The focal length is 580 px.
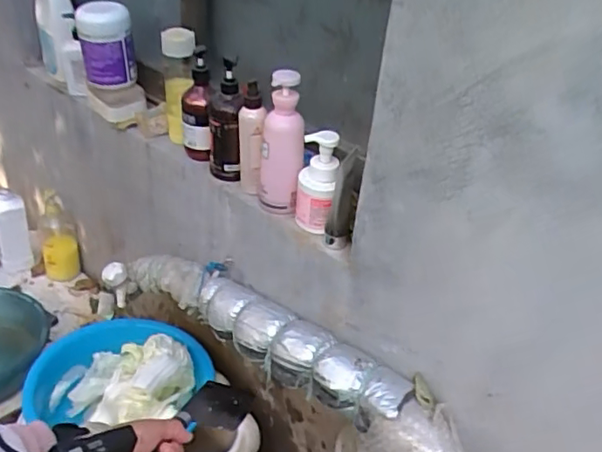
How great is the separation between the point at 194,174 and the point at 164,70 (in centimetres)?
19.8

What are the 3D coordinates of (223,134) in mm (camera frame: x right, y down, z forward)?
(-127, -149, 957)

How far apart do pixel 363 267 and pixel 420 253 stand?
116 mm

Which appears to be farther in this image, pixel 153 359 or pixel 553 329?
pixel 153 359

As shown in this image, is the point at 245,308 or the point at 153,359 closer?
the point at 245,308

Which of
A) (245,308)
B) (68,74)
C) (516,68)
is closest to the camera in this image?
(516,68)

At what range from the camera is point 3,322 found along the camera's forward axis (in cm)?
133.0

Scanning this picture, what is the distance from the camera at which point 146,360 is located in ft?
3.596

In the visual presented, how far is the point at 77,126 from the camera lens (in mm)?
1254

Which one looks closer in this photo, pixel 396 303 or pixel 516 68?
pixel 516 68

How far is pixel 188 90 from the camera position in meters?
0.987

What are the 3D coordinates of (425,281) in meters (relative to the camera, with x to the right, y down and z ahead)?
(0.162, 0.072, 0.762)

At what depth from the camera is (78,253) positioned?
149.8 cm

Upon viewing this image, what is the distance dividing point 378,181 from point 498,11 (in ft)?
0.802

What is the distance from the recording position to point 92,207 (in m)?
1.334

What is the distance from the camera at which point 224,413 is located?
2.605 feet

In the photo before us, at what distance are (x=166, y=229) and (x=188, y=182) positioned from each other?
13.7cm

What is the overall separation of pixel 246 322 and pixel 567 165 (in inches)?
21.85

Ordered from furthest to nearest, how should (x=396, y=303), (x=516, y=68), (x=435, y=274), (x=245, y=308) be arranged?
(x=245, y=308) → (x=396, y=303) → (x=435, y=274) → (x=516, y=68)

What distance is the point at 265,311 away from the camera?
95.3 centimetres

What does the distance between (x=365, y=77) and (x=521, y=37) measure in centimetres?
30.5

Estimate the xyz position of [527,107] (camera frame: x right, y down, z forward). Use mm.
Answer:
(221, -115, 569)

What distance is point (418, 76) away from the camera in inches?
25.05
